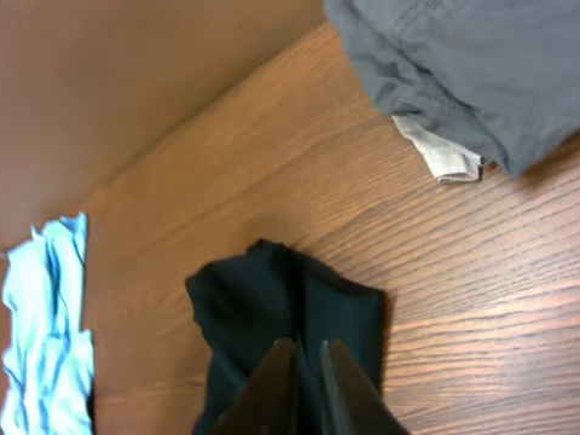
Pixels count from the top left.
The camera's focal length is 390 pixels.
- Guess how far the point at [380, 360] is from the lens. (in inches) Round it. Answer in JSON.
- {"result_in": 14}
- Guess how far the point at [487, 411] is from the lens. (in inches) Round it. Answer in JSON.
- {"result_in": 12}
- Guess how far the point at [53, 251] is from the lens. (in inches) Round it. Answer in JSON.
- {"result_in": 31}
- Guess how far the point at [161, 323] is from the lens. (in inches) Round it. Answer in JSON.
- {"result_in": 23}
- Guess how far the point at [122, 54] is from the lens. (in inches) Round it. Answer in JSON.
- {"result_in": 19}
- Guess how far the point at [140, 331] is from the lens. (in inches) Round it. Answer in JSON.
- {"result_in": 24}
